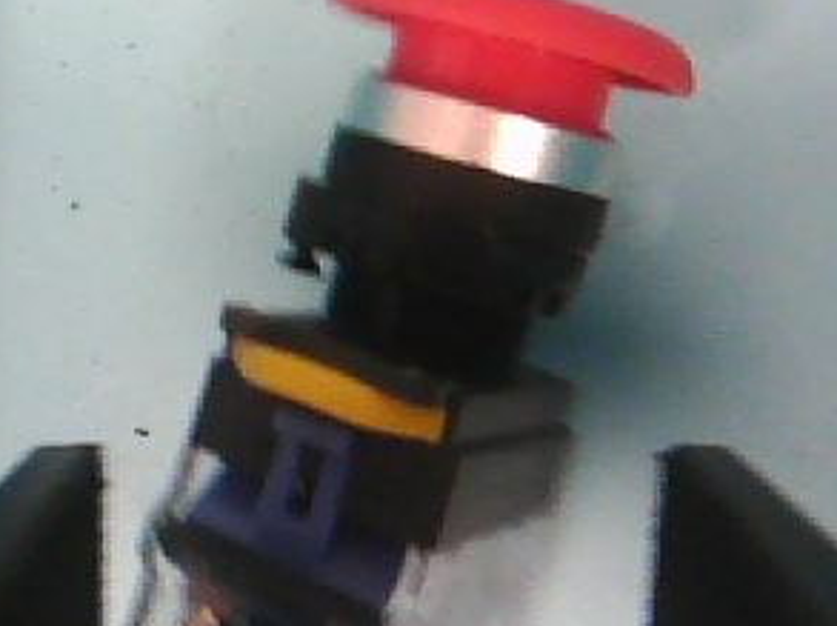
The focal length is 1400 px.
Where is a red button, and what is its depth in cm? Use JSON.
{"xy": [501, 44], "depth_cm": 15.0}
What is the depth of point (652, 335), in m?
0.182
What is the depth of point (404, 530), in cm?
14.2
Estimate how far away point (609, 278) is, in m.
0.184
